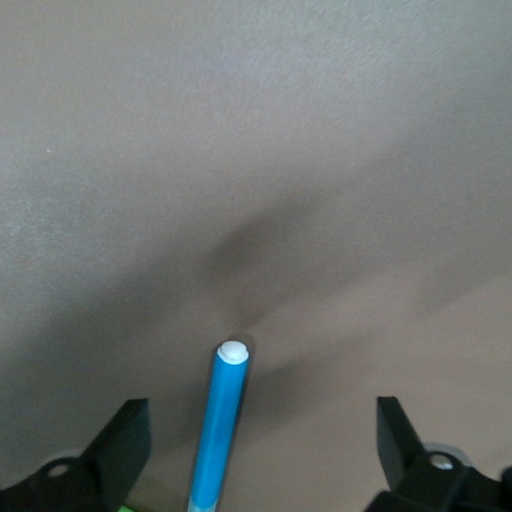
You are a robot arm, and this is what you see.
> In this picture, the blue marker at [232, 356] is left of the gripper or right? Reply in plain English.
In this image, the blue marker sits on the gripper's left.
